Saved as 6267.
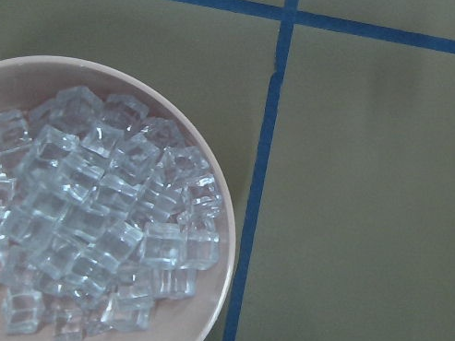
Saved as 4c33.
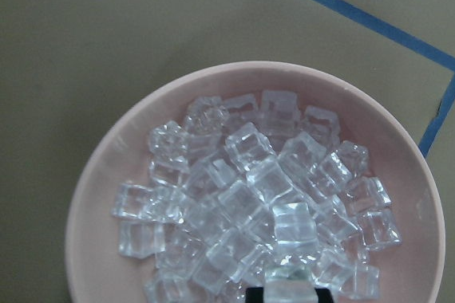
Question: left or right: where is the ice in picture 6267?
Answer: left

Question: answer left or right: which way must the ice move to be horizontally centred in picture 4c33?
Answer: left

